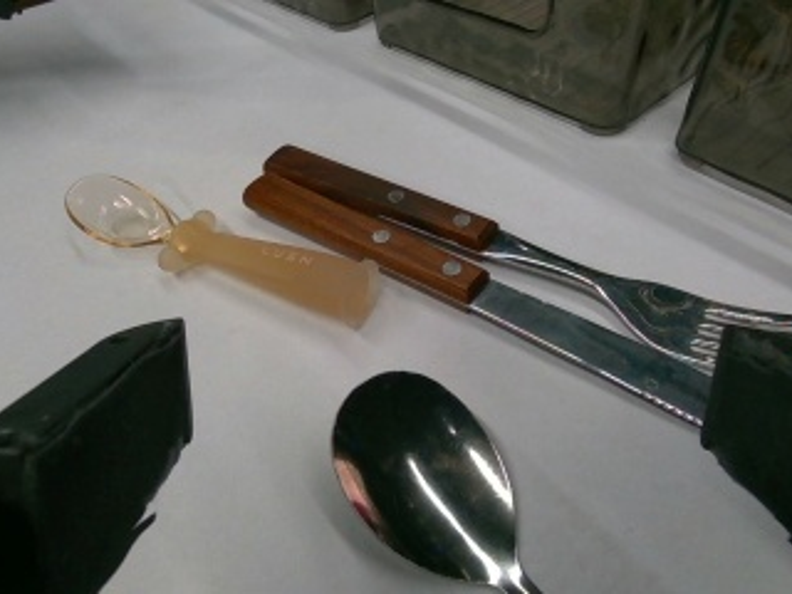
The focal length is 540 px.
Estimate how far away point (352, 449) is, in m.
0.120
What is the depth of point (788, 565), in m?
0.110
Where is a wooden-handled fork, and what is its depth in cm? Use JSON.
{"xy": [387, 201], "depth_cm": 18.5}
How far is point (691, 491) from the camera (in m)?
0.121
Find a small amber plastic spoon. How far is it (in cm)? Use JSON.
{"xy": [266, 261], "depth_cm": 17.2}
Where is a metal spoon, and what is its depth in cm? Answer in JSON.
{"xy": [424, 478], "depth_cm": 11.8}
